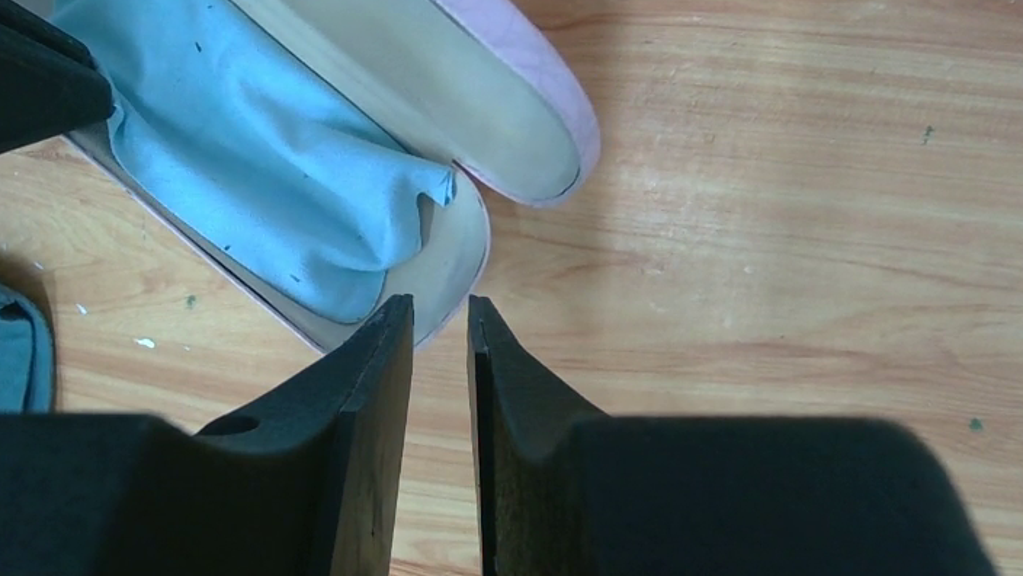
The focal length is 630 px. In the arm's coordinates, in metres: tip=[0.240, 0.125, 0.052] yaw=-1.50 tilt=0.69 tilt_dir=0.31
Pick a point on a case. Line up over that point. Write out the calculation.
Case: at (432, 53)
Spot straight below the gripper: (454, 290)
Error right in the image ≈ -0.009 m
Error up in the image ≈ 0.062 m
Image right, in the arm's axes = (cos(yaw), sin(yaw)) = (cos(-1.50), sin(-1.50)) = (0.071, -0.997)
Image up, in the arm's axes = (-sin(yaw), cos(yaw)) = (0.997, 0.071)
Move = error right × image right + error up × image up = -0.009 × (0.071, -0.997) + 0.062 × (0.997, 0.071) = (0.061, 0.013) m
New position = tip + move = (0.240, 0.125) + (0.061, 0.013) = (0.301, 0.138) m
Distance to move = √(0.061² + 0.013²) = 0.062 m
Already lined up (within 0.02 m)? 0.062 ≥ 0.02, so no
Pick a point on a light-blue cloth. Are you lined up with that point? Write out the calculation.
Light-blue cloth: at (244, 143)
Spot straight below the gripper: (454, 290)
Error right in the image ≈ -0.058 m
Error up in the image ≈ 0.038 m
Image right, in the arm's axes = (cos(yaw), sin(yaw)) = (cos(-1.50), sin(-1.50)) = (0.071, -0.997)
Image up, in the arm's axes = (-sin(yaw), cos(yaw)) = (0.997, 0.071)
Move = error right × image right + error up × image up = -0.058 × (0.071, -0.997) + 0.038 × (0.997, 0.071) = (0.034, 0.061) m
New position = tip + move = (0.240, 0.125) + (0.034, 0.061) = (0.274, 0.186) m
Distance to move = √(0.034² + 0.061²) = 0.070 m
Lined up (within 0.02 m)? 0.070 ≥ 0.02, so no
